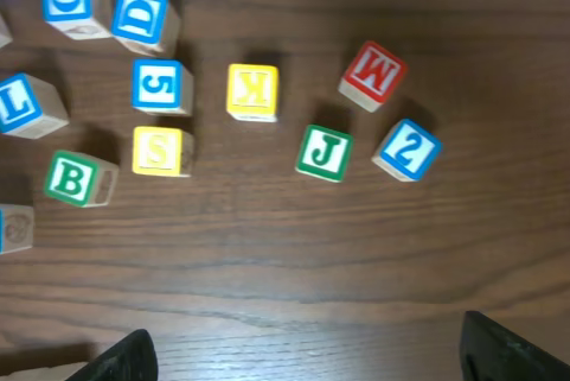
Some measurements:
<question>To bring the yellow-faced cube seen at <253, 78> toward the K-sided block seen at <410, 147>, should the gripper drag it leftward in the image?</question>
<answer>no</answer>
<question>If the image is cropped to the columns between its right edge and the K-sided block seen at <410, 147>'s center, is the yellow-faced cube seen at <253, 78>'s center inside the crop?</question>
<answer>no</answer>
